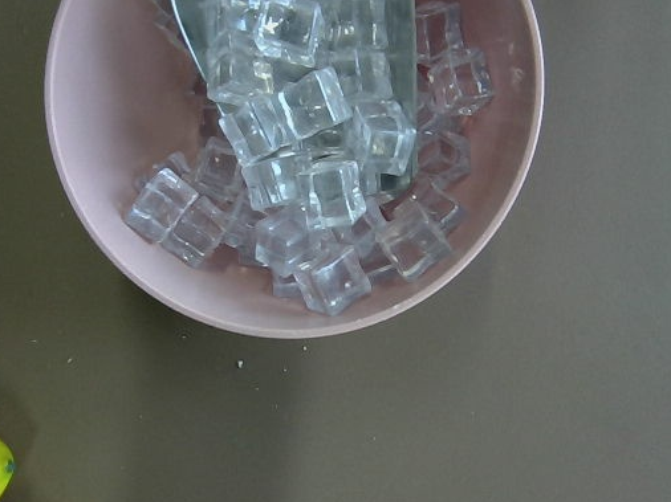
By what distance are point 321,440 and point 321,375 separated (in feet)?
0.119

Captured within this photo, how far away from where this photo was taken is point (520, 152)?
9.64 inches

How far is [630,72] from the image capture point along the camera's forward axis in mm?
331

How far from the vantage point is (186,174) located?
0.994 ft

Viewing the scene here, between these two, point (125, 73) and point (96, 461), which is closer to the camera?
point (125, 73)

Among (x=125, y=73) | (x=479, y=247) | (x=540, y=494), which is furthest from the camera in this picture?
(x=540, y=494)

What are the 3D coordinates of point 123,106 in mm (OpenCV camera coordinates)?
(-102, -70, 293)

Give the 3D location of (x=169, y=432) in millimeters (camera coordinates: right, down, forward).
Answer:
(-95, 104, 348)

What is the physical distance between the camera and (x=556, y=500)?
334 millimetres

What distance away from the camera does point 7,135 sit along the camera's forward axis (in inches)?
13.93

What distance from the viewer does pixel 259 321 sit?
253 millimetres

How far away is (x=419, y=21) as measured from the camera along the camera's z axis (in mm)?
289

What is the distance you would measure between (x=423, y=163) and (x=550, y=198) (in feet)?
0.284

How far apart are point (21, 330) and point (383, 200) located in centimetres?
23.0

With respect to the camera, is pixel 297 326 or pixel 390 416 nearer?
pixel 297 326

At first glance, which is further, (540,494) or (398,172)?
(540,494)

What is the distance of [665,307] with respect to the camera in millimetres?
330

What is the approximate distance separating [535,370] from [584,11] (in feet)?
0.642

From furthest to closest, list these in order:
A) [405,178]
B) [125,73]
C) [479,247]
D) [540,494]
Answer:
[540,494]
[125,73]
[405,178]
[479,247]

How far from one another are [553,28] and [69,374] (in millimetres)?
333

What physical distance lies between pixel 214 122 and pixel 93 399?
17.6 centimetres

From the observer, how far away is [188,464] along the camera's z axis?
1.140ft

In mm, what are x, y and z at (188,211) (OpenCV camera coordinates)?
(-68, -19, 284)
